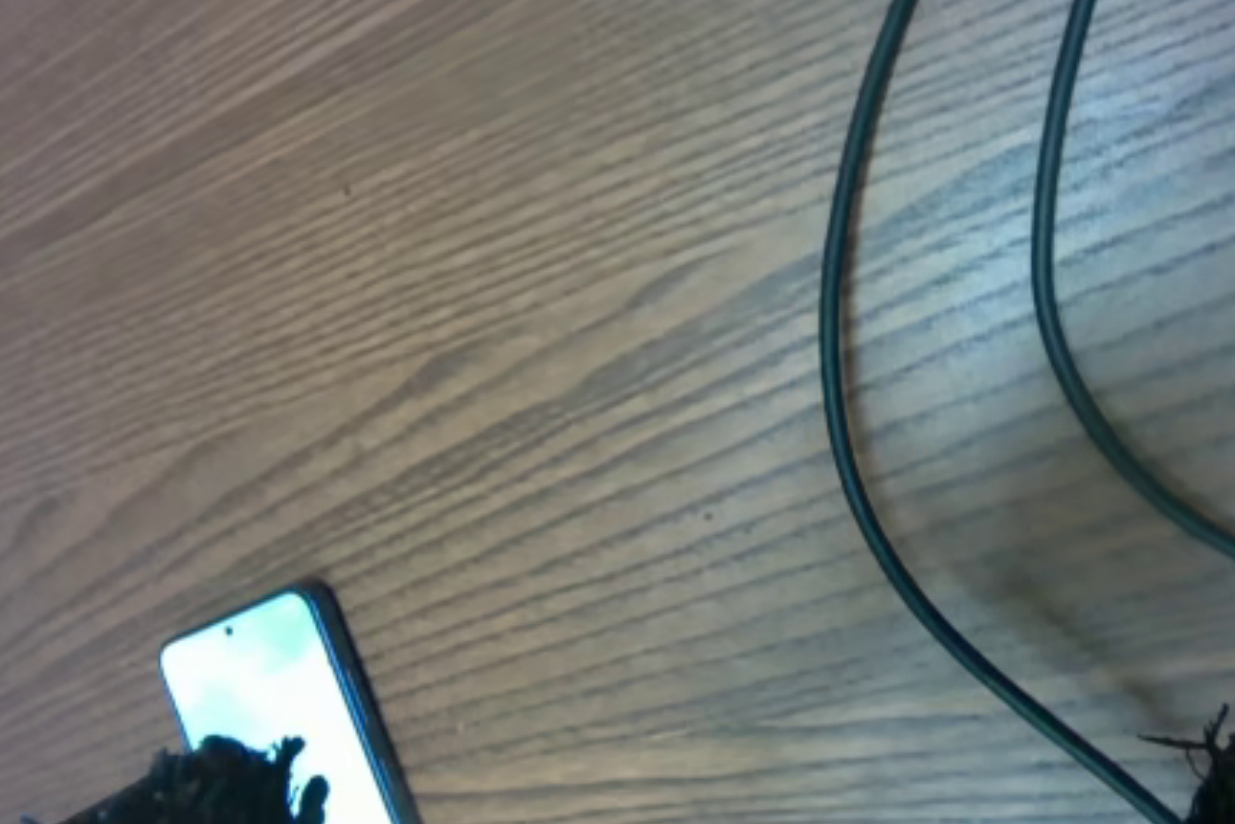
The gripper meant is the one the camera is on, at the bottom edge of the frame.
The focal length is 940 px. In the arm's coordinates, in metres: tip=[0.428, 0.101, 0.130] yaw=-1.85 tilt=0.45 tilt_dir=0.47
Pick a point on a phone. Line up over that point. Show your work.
Phone: pixel (259, 673)
Where the gripper would land: (930, 541)
Error right in the picture ≈ -0.208 m
Error up in the picture ≈ -0.056 m
Picture right, in the arm's axes = (cos(yaw), sin(yaw)) = (cos(-1.85), sin(-1.85)) = (-0.276, -0.961)
Picture up, in the arm's axes = (-sin(yaw), cos(yaw)) = (0.961, -0.276)
Move = error right × picture right + error up × picture up = -0.208 × (-0.276, -0.961) + (-0.056) × (0.961, -0.276) = (0.004, 0.215) m
Goal = tip + move = (0.428, 0.101) + (0.004, 0.215) = (0.432, 0.316) m
Distance to move = √(0.004² + 0.215²) = 0.215 m
Lined up already (within 0.02 m)? 0.215 ≥ 0.02, so no
